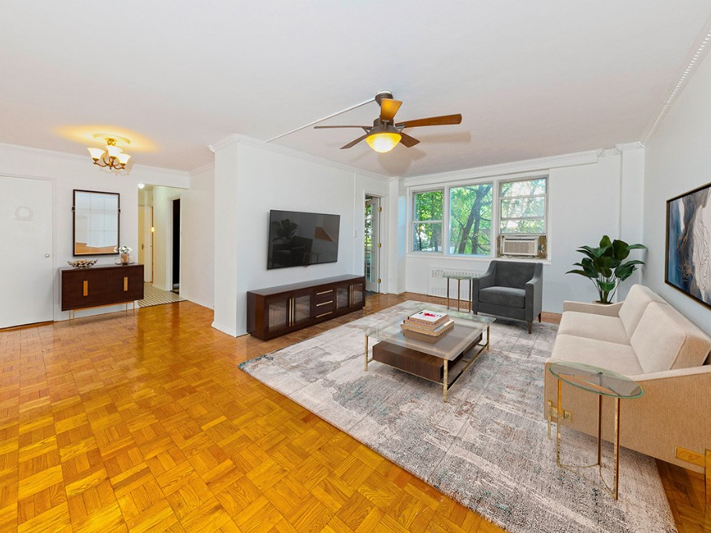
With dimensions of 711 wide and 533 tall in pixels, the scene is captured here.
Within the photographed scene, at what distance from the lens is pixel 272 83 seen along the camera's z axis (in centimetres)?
256

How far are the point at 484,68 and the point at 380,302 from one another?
4235 millimetres

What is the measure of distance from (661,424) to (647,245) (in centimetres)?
333

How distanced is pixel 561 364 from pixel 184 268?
20.6 feet

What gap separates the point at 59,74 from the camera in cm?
234

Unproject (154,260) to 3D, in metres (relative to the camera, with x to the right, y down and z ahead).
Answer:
(-4.82, -0.14, 7.16)

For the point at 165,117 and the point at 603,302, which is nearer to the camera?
the point at 165,117

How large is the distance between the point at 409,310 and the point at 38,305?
5666 millimetres

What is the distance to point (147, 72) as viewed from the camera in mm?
2352

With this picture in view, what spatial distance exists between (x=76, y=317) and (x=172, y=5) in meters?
5.05

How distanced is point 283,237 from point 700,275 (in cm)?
411

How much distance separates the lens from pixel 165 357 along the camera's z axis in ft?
10.6

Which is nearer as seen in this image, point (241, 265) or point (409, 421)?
point (409, 421)

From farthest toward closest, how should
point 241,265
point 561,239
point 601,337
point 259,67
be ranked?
point 561,239 > point 241,265 > point 601,337 > point 259,67

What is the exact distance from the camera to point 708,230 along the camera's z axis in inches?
82.9

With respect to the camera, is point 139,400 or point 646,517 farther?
point 139,400

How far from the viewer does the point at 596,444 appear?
2.02 meters

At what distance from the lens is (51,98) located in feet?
8.94

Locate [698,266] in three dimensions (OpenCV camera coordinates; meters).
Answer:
(2.41, 0.00, 2.26)

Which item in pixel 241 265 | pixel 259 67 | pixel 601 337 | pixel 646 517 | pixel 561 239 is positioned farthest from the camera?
pixel 561 239

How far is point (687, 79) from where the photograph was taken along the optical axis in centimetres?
258

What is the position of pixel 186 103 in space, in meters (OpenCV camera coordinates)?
(-1.63, -1.57, 2.90)

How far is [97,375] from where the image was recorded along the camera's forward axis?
278 cm
